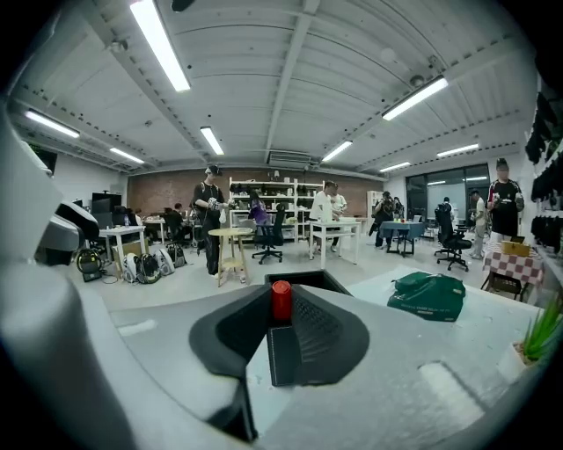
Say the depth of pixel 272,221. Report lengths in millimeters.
Pixel 272,221 sits about 3860 mm away.
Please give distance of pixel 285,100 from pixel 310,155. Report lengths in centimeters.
About 214.4 cm.
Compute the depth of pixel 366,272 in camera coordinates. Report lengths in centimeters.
Pixel 366,272 sits about 177.1 cm away.
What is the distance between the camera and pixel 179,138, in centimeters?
245.5 cm.
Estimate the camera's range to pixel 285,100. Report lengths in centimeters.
175.5 cm.
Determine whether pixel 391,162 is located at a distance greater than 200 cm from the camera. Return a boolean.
True
